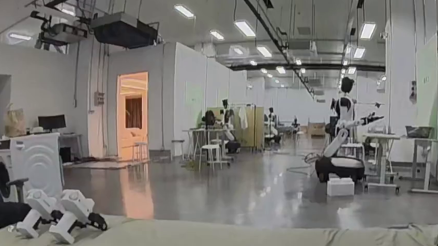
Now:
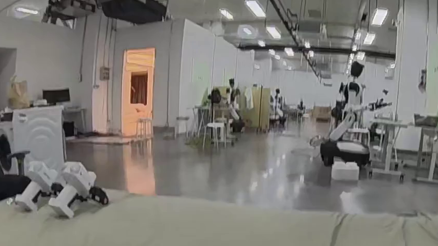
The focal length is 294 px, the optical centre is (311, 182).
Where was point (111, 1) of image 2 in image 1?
[102, 26]
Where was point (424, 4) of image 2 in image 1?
[410, 16]
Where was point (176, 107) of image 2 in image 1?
[171, 130]
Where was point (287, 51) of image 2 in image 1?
[279, 70]
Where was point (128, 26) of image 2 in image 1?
[120, 51]
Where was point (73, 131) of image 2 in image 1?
[70, 157]
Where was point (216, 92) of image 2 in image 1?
[210, 113]
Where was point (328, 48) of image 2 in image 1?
[319, 64]
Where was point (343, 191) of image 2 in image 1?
[340, 207]
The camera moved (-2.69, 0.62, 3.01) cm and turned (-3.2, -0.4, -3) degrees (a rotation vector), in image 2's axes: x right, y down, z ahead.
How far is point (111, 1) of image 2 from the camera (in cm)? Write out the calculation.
In image 1: (102, 26)
Lens distortion: too large to triangulate
Depth by eye ≈ 472.6 cm
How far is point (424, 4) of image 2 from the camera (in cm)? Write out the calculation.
In image 1: (410, 16)
Lens distortion: too large to triangulate
Depth by eye ≈ 515.1 cm
